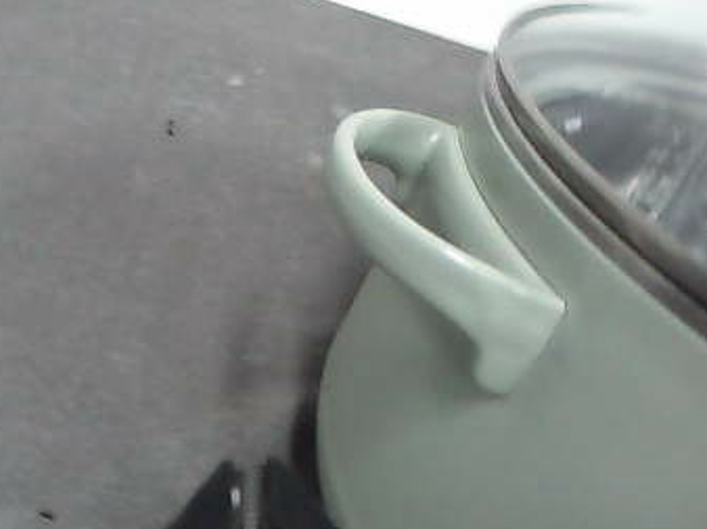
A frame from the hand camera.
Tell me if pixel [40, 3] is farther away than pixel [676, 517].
Yes.
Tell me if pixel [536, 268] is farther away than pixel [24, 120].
No.
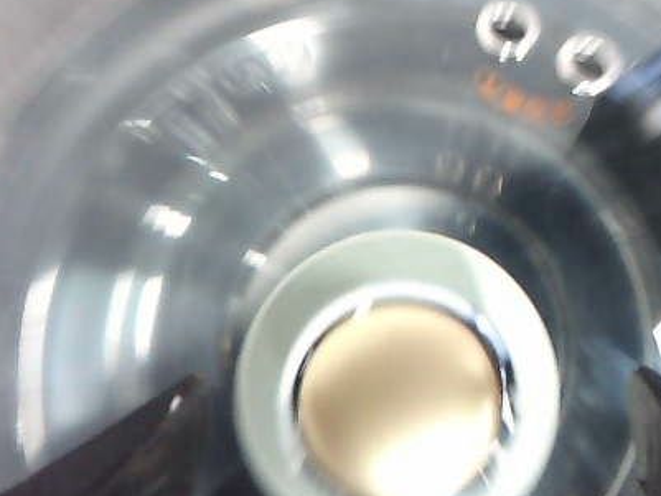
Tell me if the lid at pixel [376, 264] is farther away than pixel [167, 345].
No.
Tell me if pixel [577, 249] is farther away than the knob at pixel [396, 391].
Yes.
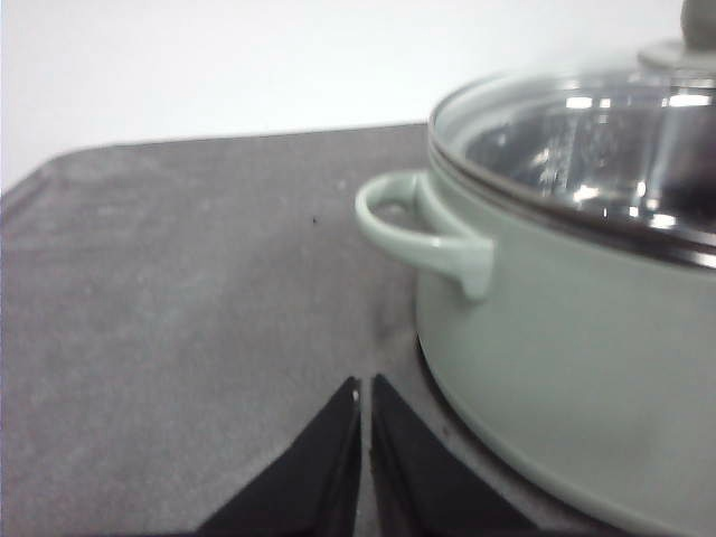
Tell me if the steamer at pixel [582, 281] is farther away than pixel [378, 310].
No.
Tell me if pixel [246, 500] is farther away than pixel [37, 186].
No.
